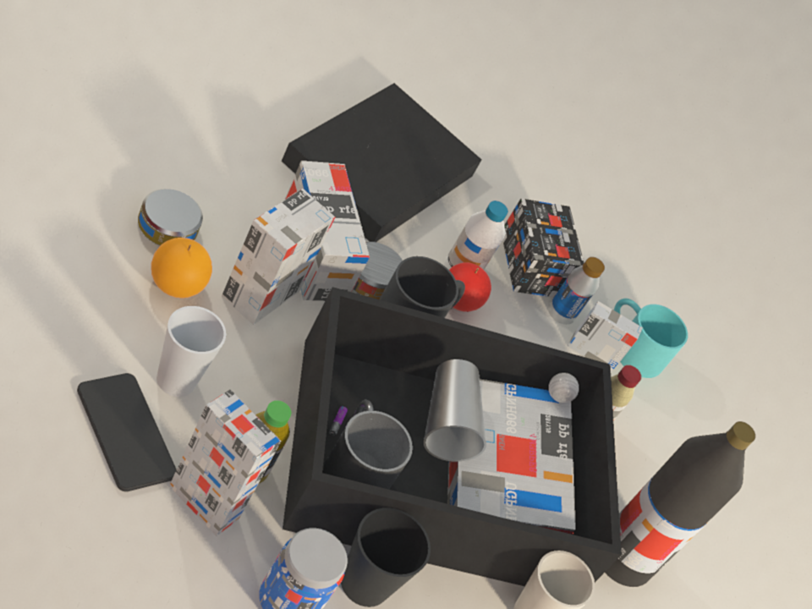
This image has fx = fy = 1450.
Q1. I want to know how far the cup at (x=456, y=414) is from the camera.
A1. The camera is 1.8 m from the cup at (x=456, y=414).

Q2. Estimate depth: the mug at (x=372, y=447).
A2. Approximately 1.9 m.

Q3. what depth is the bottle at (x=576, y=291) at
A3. Roughly 2.1 m.

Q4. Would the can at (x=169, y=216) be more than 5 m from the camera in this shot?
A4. no

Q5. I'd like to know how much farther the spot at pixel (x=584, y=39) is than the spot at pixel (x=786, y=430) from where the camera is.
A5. Looks like 0.4 m.

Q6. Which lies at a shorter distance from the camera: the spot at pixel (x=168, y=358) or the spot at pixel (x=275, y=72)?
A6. It's the spot at pixel (x=168, y=358).

